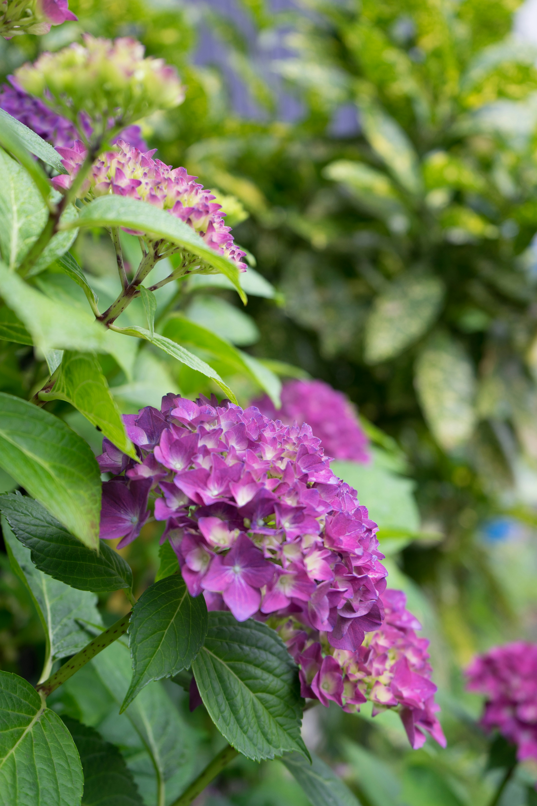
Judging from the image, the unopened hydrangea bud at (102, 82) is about 7.4 centimetres long.
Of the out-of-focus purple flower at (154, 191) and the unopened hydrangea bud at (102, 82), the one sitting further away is the out-of-focus purple flower.
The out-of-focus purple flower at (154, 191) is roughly 10.8 centimetres across.
